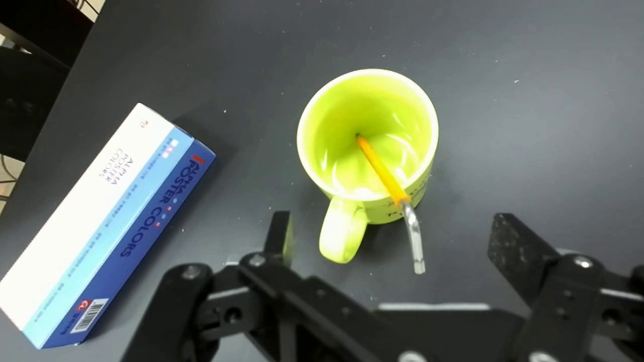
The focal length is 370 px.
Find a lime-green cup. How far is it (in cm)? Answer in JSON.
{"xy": [370, 103], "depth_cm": 25.9}
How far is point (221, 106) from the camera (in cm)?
36.1
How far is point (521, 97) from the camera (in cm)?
30.4
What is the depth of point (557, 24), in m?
0.315
